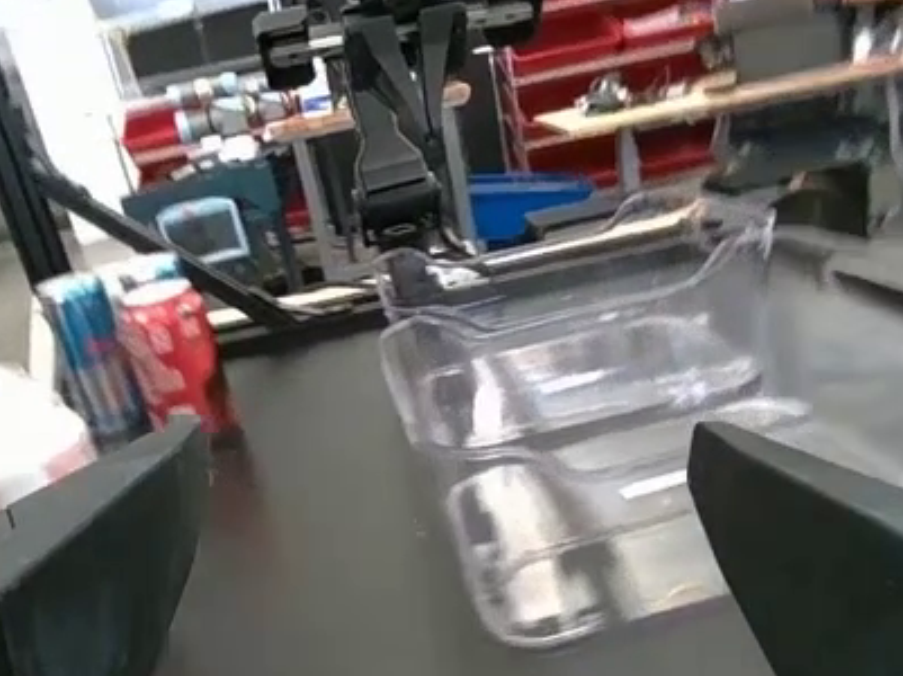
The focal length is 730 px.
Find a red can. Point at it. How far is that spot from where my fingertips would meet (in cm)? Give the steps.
Where the fingertips would meet: pixel (450, 446), depth ≈ 10.9 cm
Red can: pixel (167, 336), depth ≈ 54.4 cm
Ahead = object depth - fingertip depth = 54.4 - 10.9 = 43.5 cm
Right of the fingertips ≈ -16.9 cm
Down from the fingertips ≈ -0.8 cm
Distance = √(ahead² + right² + down²) = √(43.5² + (-16.9)² + (-0.8)²) = 46.7 cm
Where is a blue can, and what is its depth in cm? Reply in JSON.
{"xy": [102, 395], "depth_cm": 62.3}
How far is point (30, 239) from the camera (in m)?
0.72
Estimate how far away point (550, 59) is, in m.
3.15
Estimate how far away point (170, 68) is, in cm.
334.1
